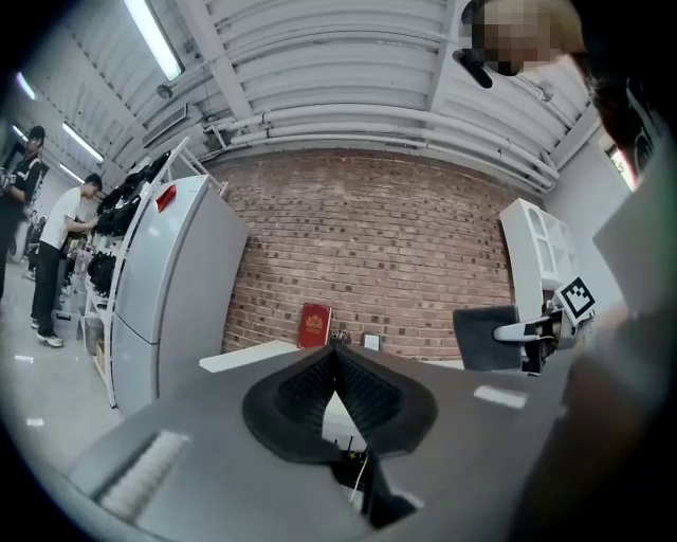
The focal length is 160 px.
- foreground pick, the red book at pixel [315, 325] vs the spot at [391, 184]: the red book at pixel [315, 325]
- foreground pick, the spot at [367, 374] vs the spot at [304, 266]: the spot at [367, 374]
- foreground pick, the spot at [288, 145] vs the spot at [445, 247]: the spot at [445, 247]
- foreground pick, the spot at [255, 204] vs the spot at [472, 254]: the spot at [472, 254]
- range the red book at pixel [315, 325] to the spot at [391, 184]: 1.285 m
